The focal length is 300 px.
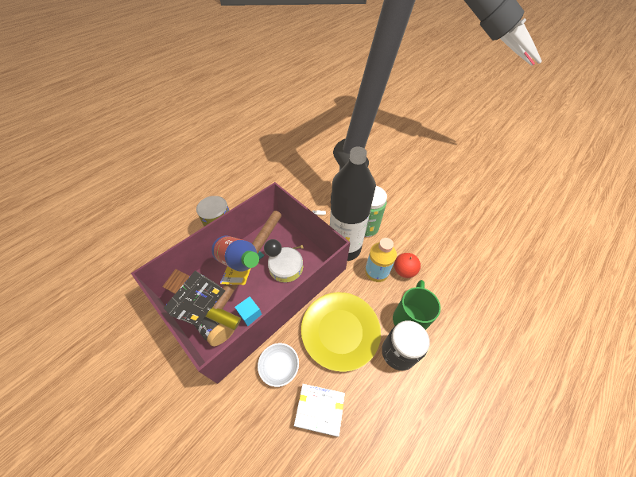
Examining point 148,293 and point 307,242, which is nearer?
point 148,293

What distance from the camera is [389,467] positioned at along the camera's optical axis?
0.53m

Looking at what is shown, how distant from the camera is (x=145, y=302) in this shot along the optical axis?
69.9 centimetres

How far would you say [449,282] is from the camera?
28.91 inches

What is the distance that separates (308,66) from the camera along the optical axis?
1.36m

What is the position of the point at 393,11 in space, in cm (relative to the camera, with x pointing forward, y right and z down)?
(49.1, 12.5, -37.4)

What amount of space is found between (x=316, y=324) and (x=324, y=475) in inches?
10.39

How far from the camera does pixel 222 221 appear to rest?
0.70 meters

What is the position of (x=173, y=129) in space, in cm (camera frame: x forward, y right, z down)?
(108.0, -52.3, -39.3)

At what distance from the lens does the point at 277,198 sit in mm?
798

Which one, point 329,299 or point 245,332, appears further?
point 329,299

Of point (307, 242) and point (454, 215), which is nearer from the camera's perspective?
point (307, 242)

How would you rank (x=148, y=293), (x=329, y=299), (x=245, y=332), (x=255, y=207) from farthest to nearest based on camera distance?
(x=255, y=207) > (x=329, y=299) > (x=148, y=293) > (x=245, y=332)

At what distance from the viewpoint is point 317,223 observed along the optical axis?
2.332 ft

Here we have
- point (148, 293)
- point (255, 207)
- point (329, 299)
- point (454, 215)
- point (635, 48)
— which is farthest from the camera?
point (635, 48)

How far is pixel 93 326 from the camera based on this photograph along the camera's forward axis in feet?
2.19

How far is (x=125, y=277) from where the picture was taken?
2.418 feet

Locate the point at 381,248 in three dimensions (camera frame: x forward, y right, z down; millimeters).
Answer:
(648, 137, 22)

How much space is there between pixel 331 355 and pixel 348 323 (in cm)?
8.2

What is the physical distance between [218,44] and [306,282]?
4.729ft

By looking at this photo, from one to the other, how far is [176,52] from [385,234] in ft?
4.50

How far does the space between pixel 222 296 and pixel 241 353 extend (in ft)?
0.39

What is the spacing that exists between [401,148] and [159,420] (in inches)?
39.28
